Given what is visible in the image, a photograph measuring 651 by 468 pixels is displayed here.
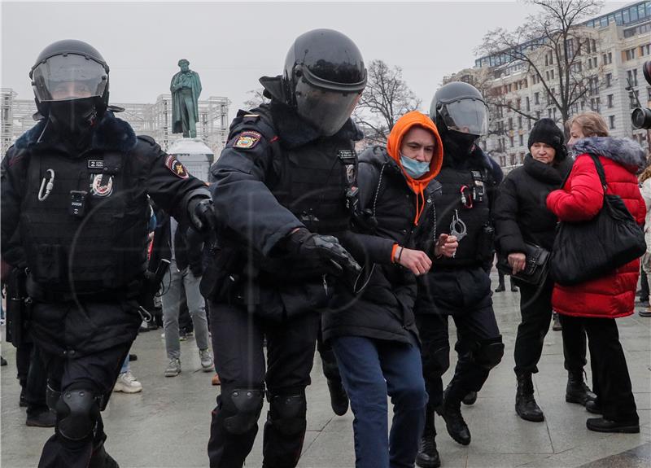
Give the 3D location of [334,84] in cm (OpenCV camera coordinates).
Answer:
(4, -67, 313)

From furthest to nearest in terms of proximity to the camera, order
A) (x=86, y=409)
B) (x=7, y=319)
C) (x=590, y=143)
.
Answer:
(x=590, y=143), (x=7, y=319), (x=86, y=409)

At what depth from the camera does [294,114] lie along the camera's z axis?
3.21m

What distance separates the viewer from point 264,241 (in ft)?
8.92

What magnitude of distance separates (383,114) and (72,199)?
27.1 metres

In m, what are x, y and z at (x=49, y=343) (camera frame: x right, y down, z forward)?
(-1.28, 0.51, 3.26)

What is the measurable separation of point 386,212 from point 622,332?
16.7 feet

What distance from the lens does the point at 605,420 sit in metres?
4.33

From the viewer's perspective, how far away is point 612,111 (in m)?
73.6

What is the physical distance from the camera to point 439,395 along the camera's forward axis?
417 cm

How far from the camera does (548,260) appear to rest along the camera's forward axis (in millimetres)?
4625

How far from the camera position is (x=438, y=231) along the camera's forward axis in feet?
13.6

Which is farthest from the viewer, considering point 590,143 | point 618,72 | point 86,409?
point 618,72

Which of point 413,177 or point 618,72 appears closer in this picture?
point 413,177

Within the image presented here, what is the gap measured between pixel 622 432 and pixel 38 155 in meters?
3.65

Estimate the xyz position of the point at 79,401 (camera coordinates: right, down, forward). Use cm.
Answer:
(-105, 72, 299)

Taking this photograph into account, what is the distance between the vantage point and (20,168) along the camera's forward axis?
128 inches

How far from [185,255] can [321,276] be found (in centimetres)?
365

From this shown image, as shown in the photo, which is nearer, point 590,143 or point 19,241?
point 19,241

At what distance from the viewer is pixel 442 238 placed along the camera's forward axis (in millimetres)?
3520

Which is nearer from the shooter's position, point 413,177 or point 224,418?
point 224,418

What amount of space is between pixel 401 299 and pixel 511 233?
1.53 metres

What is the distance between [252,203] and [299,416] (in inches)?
40.9
